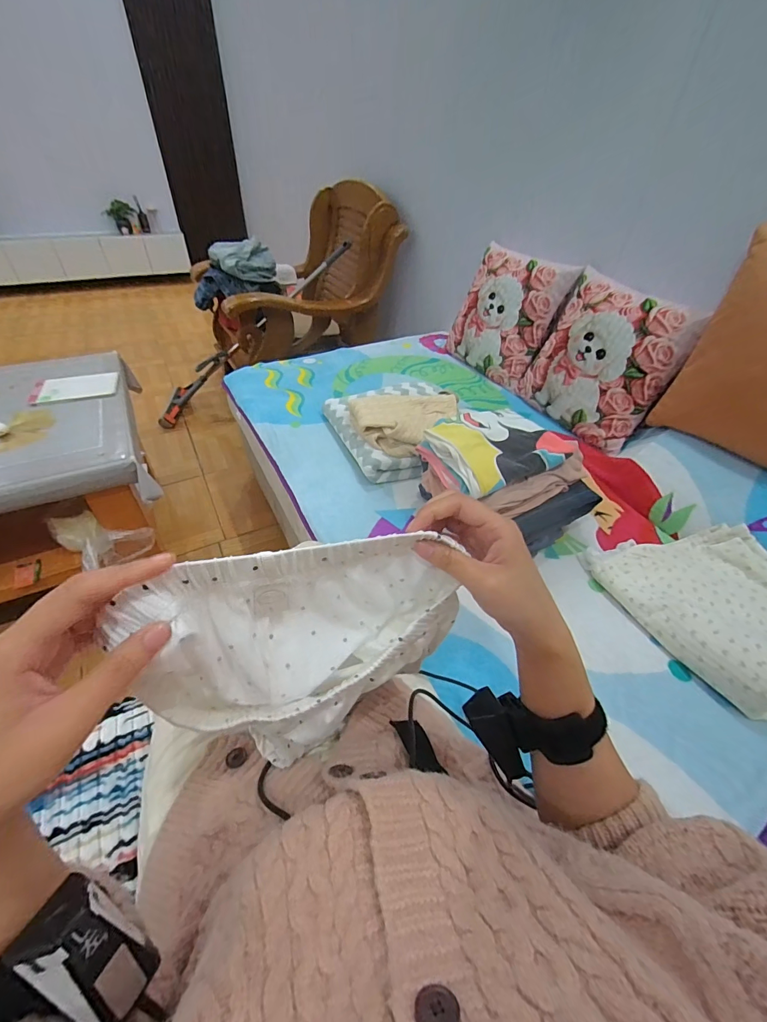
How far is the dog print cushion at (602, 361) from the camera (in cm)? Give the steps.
Edge pixels: (658, 298), (579, 439)
Physical span: about 42.6 cm
Span in pixels = sqrt((658 - 579)^2 + (439 - 298)^2) = 162 px
Focal length: about 400 px
Depth = focal length * physical span / span in pixels = 400 * 42.6 / 162 = 105.2 cm
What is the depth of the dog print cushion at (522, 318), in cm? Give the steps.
Edge pixels: (545, 261), (486, 377)
Physical span: about 42.5 cm
Span in pixels = sqrt((545 - 486)^2 + (377 - 261)^2) = 130 px
Depth = focal length * physical span / span in pixels = 400 * 42.5 / 130 = 130.8 cm
